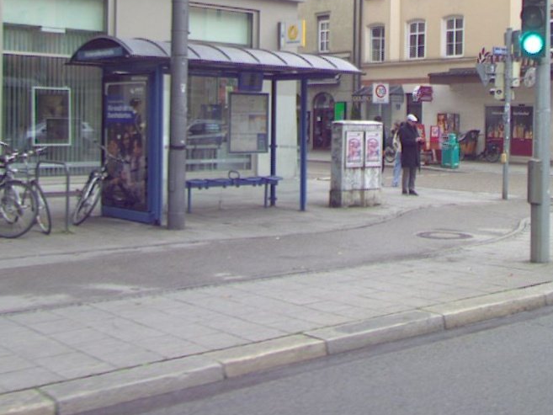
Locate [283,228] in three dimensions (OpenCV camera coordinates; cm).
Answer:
(10, 28, 1200)

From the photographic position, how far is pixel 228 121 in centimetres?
1437

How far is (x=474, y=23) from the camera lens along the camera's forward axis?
3553cm

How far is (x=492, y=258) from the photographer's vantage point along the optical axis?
9.66 metres

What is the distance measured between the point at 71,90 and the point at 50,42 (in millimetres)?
2715

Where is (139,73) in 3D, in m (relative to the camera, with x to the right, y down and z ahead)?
(-1.98, -1.87, 11.94)

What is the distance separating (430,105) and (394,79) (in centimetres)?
249

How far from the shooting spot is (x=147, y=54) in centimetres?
1133

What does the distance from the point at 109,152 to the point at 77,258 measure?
12.8 ft

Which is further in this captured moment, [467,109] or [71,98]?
[467,109]

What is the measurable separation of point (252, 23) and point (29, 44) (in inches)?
235

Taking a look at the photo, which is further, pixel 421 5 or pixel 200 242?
pixel 421 5

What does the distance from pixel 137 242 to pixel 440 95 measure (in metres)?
29.0

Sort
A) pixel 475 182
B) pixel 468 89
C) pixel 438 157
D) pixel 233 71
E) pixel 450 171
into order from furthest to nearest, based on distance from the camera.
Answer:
pixel 468 89
pixel 438 157
pixel 450 171
pixel 475 182
pixel 233 71

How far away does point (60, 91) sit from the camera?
1868cm

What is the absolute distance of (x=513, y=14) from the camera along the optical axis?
34.0 meters

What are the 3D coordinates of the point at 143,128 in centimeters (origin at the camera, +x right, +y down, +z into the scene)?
(-192, -111, 1198)

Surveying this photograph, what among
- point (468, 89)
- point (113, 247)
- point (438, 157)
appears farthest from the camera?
point (468, 89)

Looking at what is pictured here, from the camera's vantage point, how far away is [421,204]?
16.3 m

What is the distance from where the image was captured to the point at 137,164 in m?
12.1

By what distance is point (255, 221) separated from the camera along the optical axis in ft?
41.2

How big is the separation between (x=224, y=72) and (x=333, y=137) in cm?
248
